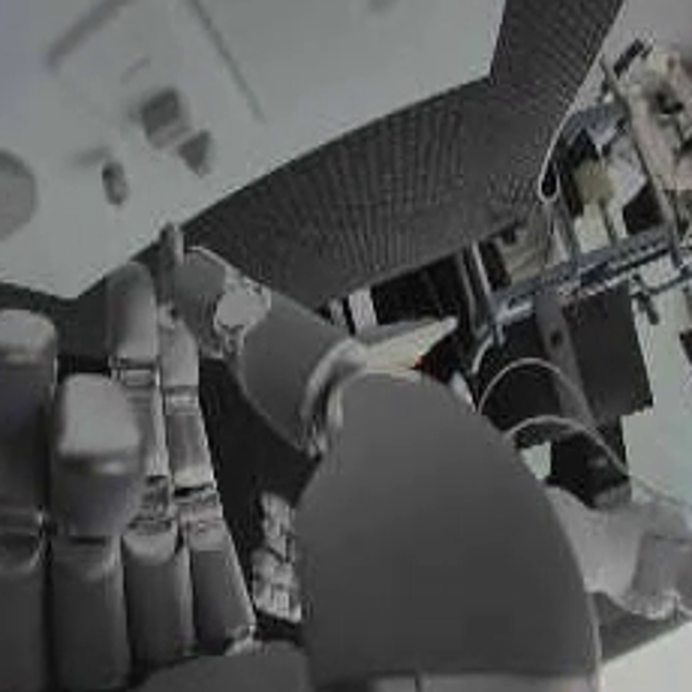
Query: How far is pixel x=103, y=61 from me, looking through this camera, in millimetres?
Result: 147 mm.
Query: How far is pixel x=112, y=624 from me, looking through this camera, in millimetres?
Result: 74 mm.
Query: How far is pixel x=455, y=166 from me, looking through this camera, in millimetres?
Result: 406 mm.
